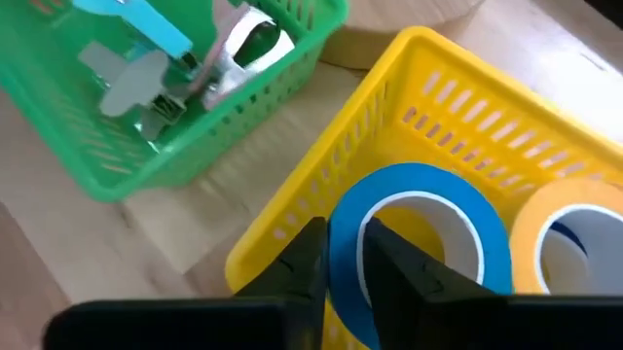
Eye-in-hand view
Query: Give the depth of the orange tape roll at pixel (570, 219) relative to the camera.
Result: approx. 11.4 cm
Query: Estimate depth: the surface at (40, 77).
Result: approx. 12.8 cm
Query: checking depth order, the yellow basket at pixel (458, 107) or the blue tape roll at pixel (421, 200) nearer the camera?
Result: the blue tape roll
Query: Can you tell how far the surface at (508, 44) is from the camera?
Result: approx. 18.2 cm
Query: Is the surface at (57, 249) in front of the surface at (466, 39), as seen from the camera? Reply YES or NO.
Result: YES
